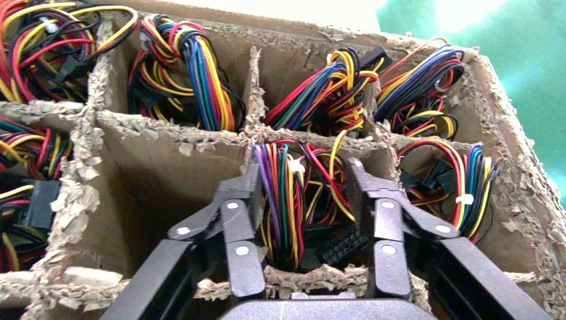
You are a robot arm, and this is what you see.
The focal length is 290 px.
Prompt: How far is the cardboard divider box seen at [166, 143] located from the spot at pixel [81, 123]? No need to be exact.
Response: 4 centimeters

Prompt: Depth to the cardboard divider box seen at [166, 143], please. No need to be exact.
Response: 18 centimeters

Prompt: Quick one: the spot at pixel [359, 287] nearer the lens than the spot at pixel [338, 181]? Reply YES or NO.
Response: YES

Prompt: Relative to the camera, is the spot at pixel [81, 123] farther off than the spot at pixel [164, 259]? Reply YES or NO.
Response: YES

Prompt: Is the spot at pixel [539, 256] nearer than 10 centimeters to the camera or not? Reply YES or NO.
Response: NO

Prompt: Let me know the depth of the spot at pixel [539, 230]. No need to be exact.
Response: 19 centimeters

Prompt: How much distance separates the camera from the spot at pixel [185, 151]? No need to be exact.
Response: 18 centimeters

